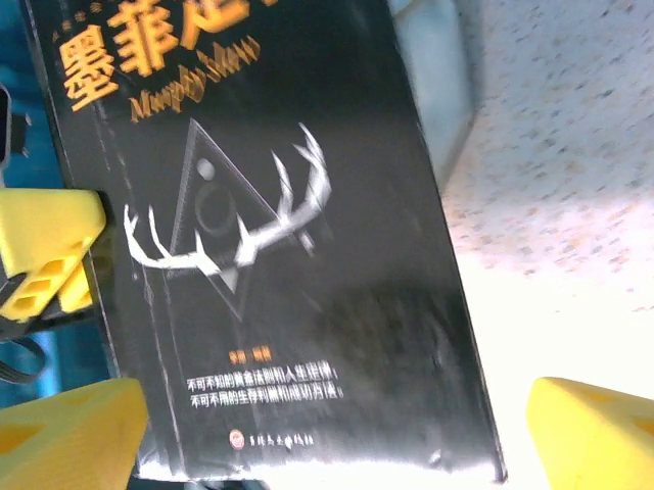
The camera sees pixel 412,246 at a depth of 11 cm.
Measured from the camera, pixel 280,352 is 13 cm away.
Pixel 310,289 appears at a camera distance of 12 cm.
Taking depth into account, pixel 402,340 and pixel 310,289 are 3 cm apart.
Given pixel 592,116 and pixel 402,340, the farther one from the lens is pixel 592,116.
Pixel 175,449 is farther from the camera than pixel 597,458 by 8 cm.
